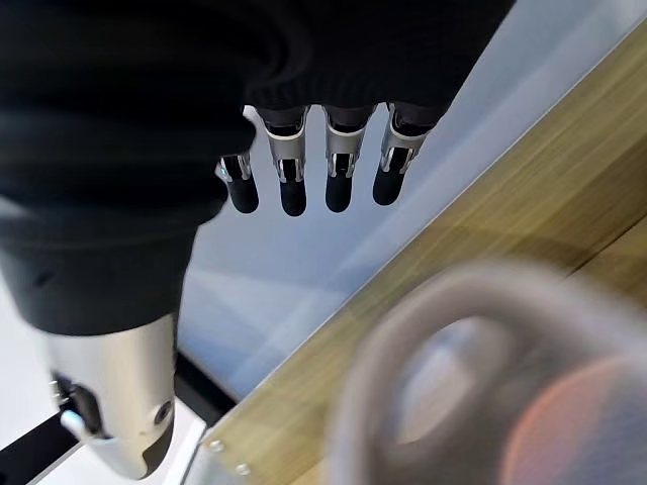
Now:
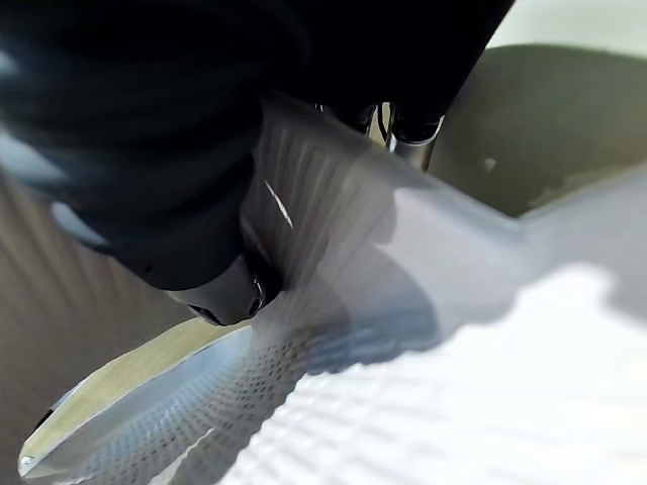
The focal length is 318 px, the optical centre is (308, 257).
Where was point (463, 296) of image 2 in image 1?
out of view
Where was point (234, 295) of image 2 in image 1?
on the gripper
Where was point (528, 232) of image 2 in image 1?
out of view
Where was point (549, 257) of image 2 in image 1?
out of view
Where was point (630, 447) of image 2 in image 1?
out of view
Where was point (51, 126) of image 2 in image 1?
on the gripper
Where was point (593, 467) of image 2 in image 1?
out of view
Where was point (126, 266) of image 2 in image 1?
on the gripper
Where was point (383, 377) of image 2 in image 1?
out of view
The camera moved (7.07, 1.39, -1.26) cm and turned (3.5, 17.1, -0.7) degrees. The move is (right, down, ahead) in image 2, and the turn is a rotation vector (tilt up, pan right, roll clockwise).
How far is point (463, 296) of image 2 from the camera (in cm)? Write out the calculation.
Match in image 1: out of view, so can't triangulate
Depth by eye ≈ 6.4 cm
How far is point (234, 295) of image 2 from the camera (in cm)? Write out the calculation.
Match in image 1: it moves with the camera, so can't triangulate
Depth by eye ≈ 8.7 cm
